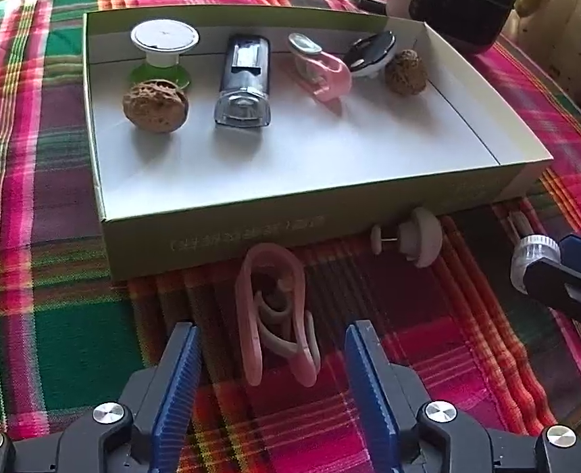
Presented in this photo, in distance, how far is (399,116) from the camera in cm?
24.8

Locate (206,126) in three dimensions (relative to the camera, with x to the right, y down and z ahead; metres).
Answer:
(-0.041, -0.054, 0.198)

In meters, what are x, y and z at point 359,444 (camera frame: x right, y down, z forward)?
(0.024, 0.073, 0.131)

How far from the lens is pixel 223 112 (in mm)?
195

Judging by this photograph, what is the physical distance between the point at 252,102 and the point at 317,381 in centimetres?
12.9

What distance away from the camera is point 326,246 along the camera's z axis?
177mm

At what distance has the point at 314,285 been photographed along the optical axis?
6.50 inches

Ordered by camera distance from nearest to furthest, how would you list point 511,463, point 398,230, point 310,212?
point 511,463
point 310,212
point 398,230

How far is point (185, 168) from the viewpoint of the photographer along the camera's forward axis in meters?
0.179

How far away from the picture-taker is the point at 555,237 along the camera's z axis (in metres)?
0.229

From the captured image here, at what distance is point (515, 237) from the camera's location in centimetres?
21.7

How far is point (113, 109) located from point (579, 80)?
102.7 centimetres

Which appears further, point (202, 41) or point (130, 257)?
point (202, 41)

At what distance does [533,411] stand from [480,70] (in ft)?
1.026

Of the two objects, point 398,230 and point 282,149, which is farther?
point 282,149

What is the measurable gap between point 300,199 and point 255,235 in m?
0.021

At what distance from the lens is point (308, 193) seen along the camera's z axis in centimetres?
13.9

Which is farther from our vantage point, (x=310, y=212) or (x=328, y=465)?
(x=310, y=212)

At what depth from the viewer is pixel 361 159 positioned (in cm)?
21.4

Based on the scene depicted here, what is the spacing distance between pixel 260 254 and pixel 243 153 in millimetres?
68

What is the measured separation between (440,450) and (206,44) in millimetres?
237

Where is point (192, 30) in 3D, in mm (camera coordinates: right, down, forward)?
(-50, -106, 192)

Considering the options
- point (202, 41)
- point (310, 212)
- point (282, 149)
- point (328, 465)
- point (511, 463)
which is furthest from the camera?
point (202, 41)
